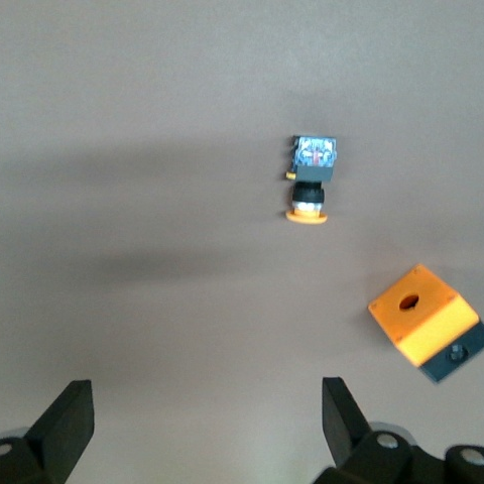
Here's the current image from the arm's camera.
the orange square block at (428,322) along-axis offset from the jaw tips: 17.2 cm
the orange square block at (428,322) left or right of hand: right
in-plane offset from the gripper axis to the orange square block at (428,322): 18.3 cm right, 2.9 cm down
